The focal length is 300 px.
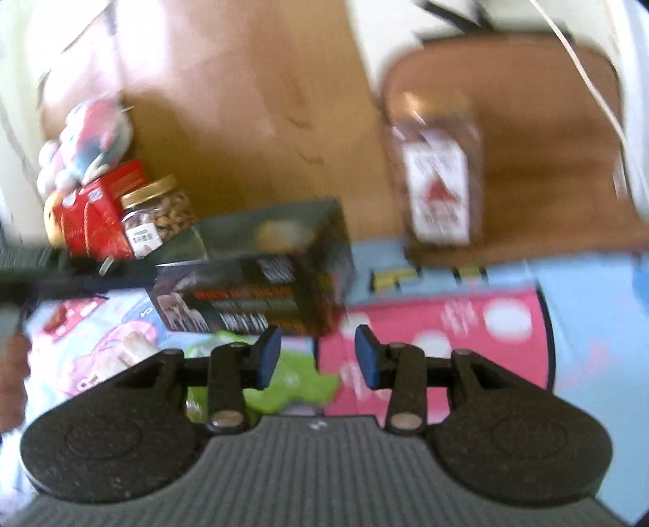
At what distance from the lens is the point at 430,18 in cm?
25.9

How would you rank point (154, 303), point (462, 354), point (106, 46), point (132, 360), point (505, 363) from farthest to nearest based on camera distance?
point (106, 46) > point (154, 303) > point (132, 360) > point (505, 363) > point (462, 354)

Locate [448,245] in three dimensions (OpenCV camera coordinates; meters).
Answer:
(0.133, -0.015, 0.281)

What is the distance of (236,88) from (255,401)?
1.289 feet

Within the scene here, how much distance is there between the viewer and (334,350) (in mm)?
223

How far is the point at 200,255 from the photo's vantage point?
0.25 m

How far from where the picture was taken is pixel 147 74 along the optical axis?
37.9 centimetres

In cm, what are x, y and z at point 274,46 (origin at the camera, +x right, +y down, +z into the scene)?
(-5.4, -28.3, 32.5)

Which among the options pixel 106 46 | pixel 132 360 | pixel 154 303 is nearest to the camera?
pixel 132 360

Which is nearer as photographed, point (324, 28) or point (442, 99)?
point (442, 99)

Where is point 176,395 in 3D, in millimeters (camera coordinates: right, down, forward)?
(-36, 35, 67)

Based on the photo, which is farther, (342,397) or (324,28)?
(324,28)

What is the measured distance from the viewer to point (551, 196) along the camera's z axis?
29.3 centimetres

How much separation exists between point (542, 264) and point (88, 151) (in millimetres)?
616

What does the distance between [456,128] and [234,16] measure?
1.093ft

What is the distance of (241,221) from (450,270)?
0.746ft

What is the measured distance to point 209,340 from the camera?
10.75 inches

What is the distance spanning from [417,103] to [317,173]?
7.66 inches

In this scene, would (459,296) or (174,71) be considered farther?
(174,71)

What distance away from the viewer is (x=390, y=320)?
23.5 cm

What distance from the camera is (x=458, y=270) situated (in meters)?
0.26

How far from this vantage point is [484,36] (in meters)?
0.24

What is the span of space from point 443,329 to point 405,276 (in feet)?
0.28
